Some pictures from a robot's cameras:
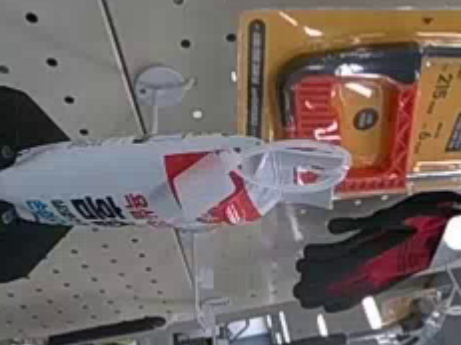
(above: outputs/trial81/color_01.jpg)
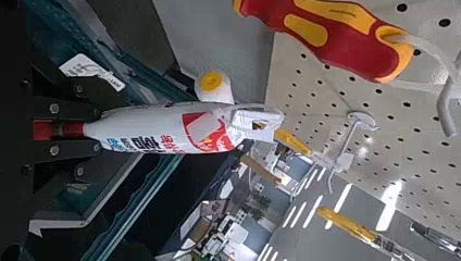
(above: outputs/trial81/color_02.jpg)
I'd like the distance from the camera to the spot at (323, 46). 12.3 centimetres.
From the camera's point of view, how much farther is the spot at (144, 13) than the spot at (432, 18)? 26.9 centimetres.
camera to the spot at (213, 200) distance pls 169.9 centimetres.
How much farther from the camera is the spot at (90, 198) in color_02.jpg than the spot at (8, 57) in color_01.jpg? 53.5 centimetres.
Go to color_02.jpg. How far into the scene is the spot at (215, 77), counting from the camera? 27.8 centimetres.
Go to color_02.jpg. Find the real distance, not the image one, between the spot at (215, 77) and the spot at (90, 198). 75.6 centimetres.
